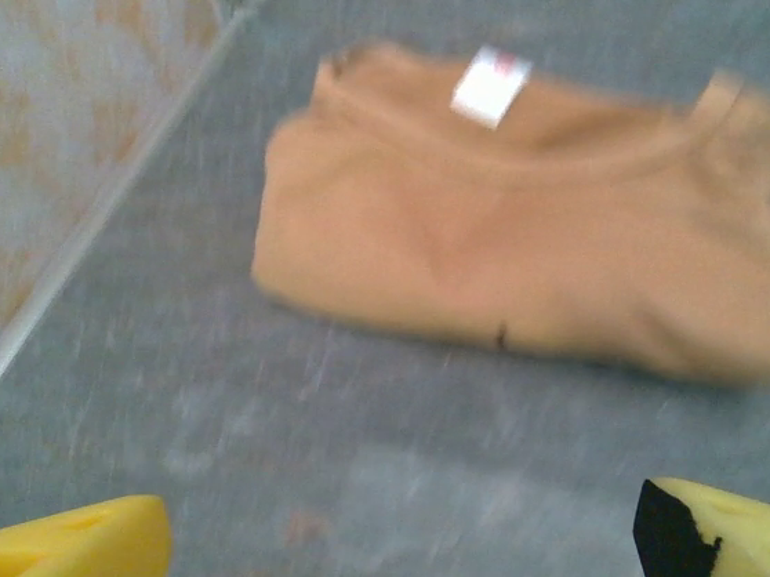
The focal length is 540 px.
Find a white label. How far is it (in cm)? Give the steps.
Position in the image: (497, 75)
Edge pixels: (466, 70), (512, 98)
Apparent span = sqrt((512 - 466)^2 + (98 - 70)^2) = 54 px
Real span: about 2.5 cm
Depth = focal length * real span / apparent span = 540 * 2.5 / 54 = 25.0 cm
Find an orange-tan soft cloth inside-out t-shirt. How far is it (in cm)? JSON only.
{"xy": [603, 227], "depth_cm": 20.6}
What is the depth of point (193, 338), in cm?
25.6
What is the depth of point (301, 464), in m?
0.22
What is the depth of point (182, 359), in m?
0.25
